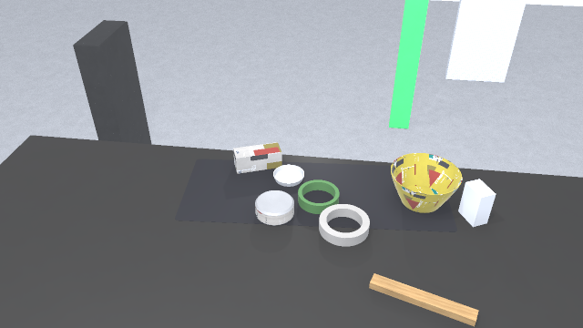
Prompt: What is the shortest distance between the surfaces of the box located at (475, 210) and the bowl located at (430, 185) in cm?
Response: 0.8 centimeters.

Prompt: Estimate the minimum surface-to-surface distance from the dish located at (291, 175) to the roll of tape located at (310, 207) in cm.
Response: 2.4 centimeters.

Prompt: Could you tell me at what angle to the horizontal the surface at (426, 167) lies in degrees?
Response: 67°.

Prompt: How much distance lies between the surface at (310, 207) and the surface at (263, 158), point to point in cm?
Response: 19.3 centimeters.

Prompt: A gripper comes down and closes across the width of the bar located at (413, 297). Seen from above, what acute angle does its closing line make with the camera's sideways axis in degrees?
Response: 64°.

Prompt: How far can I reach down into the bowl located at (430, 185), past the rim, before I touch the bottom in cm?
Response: 7.0 centimeters.

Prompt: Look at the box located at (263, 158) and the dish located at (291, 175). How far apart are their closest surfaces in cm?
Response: 0.9 centimeters.

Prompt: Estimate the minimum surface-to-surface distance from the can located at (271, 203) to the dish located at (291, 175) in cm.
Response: 5.2 centimeters.

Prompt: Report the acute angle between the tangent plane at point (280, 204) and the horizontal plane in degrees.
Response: 0°.

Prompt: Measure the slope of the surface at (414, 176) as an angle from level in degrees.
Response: 65°.

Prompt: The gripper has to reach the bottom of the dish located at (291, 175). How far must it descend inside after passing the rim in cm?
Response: 1.0 centimeters.

